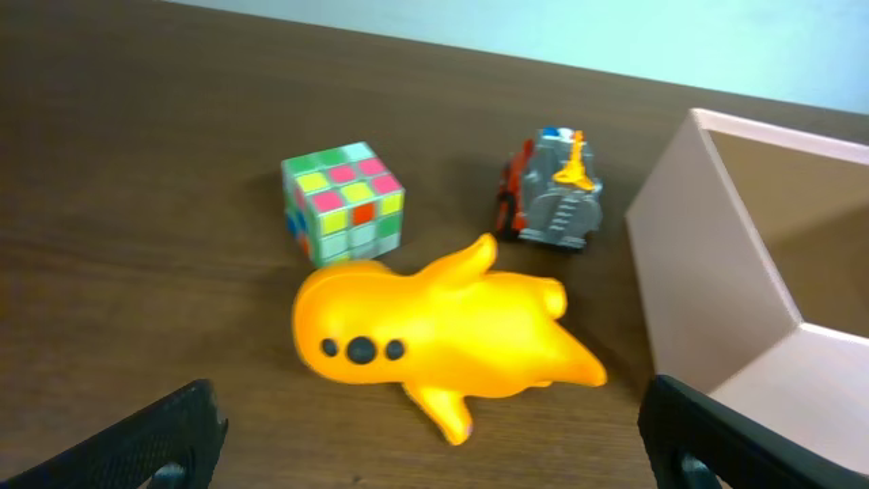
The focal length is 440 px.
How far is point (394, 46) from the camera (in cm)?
54.6
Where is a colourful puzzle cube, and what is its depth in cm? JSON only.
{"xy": [342, 189], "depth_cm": 26.2}
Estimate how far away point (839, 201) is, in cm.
33.0
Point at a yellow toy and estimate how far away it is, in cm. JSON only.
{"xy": [448, 330], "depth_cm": 20.6}
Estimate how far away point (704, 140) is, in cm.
27.6
